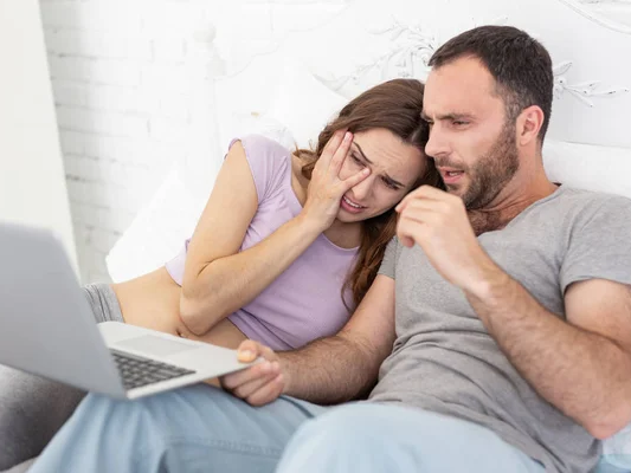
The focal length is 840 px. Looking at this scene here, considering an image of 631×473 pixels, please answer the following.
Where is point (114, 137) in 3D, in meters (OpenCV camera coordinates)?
(-0.69, -0.34, 2.89)

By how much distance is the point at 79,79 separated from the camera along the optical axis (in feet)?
9.62

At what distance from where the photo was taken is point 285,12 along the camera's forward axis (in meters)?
2.25

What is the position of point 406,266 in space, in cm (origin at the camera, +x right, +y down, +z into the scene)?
(16, 5, 151)

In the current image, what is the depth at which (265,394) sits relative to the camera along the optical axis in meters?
1.27

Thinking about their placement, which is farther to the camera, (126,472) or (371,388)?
(371,388)

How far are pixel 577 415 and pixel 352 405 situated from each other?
341 millimetres

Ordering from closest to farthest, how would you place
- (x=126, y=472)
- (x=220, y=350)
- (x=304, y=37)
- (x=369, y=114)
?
(x=126, y=472) < (x=220, y=350) < (x=369, y=114) < (x=304, y=37)

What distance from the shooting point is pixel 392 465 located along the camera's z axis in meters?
0.97

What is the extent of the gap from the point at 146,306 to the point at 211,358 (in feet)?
1.49

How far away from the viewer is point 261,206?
5.29 feet

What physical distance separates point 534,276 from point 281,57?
3.39 ft

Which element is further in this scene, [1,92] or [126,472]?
[1,92]

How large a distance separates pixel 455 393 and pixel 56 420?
631 millimetres

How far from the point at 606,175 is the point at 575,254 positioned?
0.31m

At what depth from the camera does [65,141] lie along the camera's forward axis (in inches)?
121

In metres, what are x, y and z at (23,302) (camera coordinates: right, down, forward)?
(-0.37, 0.08, 1.07)

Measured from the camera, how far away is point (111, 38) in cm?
277

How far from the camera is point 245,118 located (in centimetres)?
208

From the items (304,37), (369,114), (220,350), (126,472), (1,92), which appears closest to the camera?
(126,472)

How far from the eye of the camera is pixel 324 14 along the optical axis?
216cm

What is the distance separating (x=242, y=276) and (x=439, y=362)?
0.39 m

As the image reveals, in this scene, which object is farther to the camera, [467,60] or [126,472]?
[467,60]
